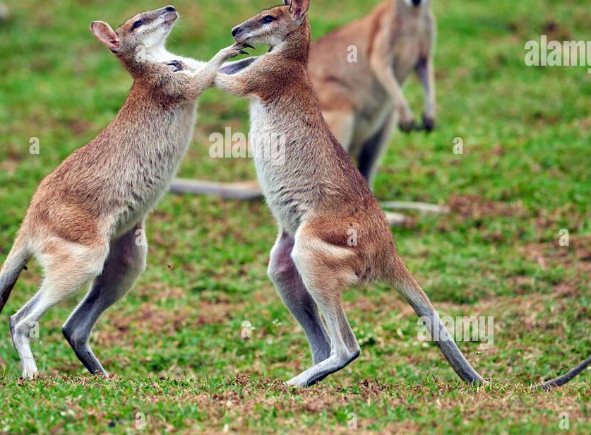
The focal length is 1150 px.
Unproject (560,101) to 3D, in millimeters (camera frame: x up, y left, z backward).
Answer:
(1032, -2353, -10314)

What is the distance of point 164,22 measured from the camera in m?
6.00

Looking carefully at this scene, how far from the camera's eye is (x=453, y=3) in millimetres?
12427

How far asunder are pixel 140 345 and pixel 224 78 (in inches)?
77.3

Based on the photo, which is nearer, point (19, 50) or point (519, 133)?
point (519, 133)

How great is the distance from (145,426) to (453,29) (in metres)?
7.80

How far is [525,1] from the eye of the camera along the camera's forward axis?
12.4 m

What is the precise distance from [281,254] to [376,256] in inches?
20.6

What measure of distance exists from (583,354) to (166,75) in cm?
287

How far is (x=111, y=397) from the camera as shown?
205 inches

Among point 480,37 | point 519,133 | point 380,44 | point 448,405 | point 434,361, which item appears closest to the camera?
point 448,405

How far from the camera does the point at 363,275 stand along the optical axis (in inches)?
218

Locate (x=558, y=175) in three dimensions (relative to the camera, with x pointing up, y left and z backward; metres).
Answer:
(0.32, -2.02, -8.95)

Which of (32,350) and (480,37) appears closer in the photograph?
(32,350)

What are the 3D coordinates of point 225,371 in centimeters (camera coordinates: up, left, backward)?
(-87, 40, -659)

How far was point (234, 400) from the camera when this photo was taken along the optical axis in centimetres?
523

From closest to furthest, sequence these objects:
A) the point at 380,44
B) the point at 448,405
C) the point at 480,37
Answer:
the point at 448,405
the point at 380,44
the point at 480,37

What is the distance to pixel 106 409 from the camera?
5.04 meters

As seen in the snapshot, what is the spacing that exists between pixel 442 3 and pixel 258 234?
5.07 meters

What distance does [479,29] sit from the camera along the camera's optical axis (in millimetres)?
11853

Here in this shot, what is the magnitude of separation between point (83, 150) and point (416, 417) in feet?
7.08

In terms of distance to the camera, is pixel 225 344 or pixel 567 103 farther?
pixel 567 103

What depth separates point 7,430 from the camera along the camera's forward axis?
4.79 m
